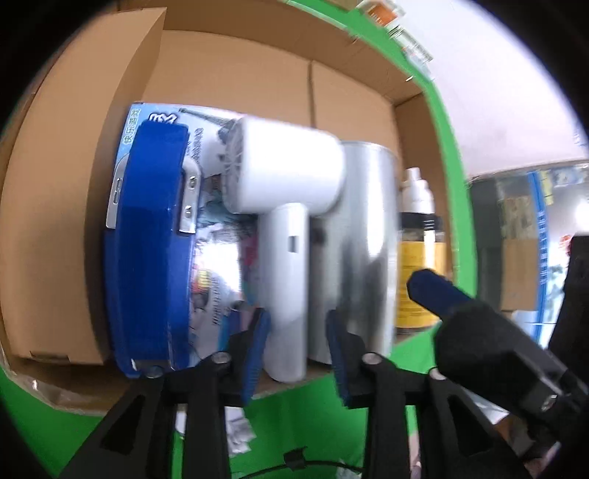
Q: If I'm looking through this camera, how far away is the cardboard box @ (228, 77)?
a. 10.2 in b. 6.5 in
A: b.
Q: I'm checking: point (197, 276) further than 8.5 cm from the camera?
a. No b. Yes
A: b.
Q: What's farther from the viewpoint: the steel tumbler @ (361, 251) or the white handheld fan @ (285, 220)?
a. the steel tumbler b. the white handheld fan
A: a.
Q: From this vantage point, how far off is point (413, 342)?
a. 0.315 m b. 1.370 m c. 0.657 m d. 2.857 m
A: a.
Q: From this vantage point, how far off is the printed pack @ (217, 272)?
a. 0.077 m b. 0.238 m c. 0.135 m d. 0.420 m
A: c.
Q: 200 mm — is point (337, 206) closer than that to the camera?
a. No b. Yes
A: b.
